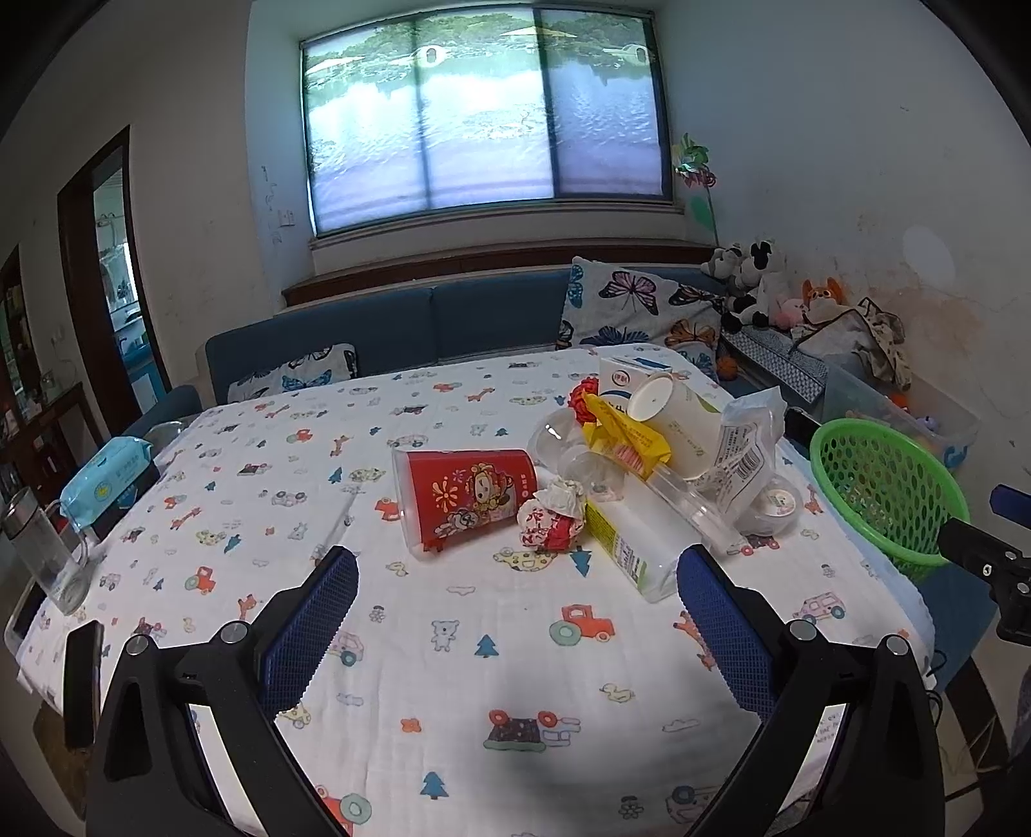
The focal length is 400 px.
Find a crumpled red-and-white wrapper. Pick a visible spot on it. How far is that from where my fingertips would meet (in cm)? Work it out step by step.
Where the fingertips would meet: at (513, 541), depth ≈ 13.1 cm
Crumpled red-and-white wrapper: at (549, 523), depth ≈ 29.4 cm
Ahead = object depth - fingertip depth = 29.4 - 13.1 = 16.3 cm
Right of the fingertips ≈ 2.7 cm
Down from the fingertips ≈ 2.9 cm
Straight-line distance = sqrt(ahead^2 + right^2 + down^2) = sqrt(16.3^2 + 2.7^2 + 2.9^2) = 16.8 cm
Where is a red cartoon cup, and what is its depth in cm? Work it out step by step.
Location: (467, 499)
Edge pixels: (398, 504), (537, 488)
Size in pixels = sqrt((537 - 398)^2 + (504 - 488)^2) = 140 px
Actual size ≈ 11.4 cm
Depth = focal length * actual size / size in pixels = 400 * 11.4 / 140 = 32.6 cm
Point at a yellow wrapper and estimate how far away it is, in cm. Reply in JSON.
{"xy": [628, 440], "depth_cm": 31.5}
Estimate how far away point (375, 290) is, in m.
1.465
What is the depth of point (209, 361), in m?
1.324
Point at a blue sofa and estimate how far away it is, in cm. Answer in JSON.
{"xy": [419, 328], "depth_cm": 136.4}
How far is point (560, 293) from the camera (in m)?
1.328
